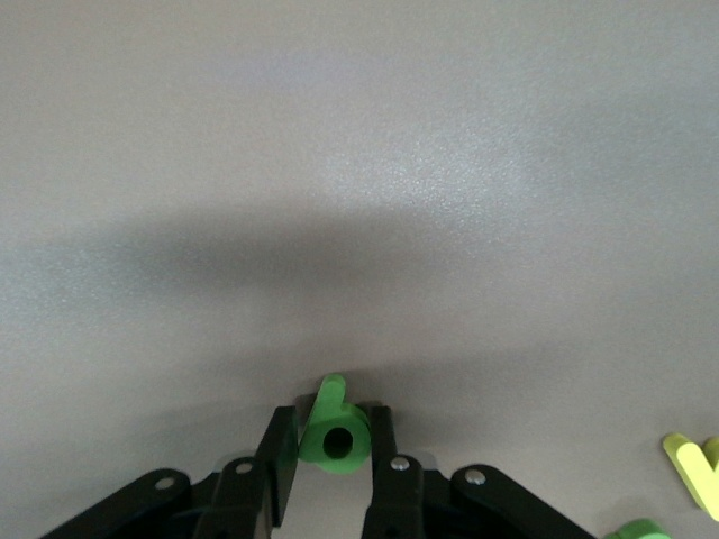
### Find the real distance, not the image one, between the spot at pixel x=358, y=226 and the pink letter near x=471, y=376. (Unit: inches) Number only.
not in view

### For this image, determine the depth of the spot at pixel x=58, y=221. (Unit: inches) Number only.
6.0

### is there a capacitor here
no

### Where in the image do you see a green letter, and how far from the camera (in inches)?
x=335, y=432, 6.1 inches

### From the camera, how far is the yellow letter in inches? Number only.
6.1

